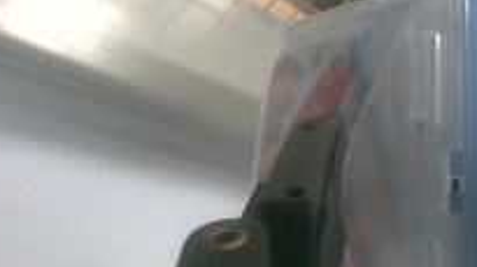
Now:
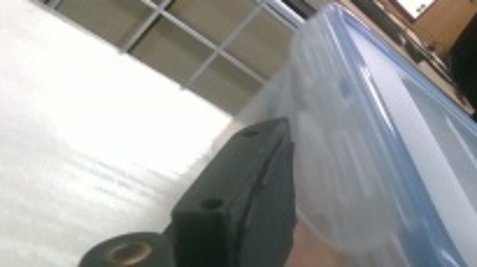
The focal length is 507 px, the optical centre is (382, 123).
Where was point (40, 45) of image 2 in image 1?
out of view
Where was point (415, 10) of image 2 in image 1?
out of view
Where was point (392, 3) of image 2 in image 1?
out of view
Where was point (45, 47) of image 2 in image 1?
out of view
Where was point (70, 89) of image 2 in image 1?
out of view
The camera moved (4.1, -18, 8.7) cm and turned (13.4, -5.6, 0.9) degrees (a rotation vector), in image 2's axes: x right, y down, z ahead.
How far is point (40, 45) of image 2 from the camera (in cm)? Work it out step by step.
Match in image 1: out of view, so can't triangulate
Depth by eye ≈ 15.9 cm
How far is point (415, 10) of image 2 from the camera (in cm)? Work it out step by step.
Match in image 1: out of view, so can't triangulate
Depth by eye ≈ 177.9 cm
